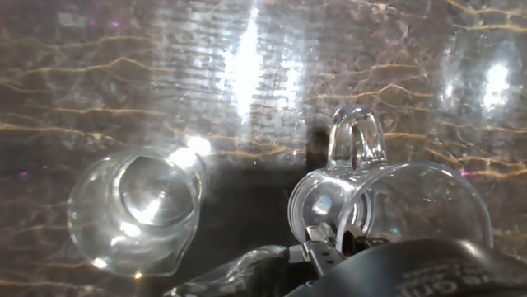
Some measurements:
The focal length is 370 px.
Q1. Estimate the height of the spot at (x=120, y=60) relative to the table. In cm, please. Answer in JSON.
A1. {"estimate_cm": 0.0}

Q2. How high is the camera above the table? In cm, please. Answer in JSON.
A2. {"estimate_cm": 36.2}

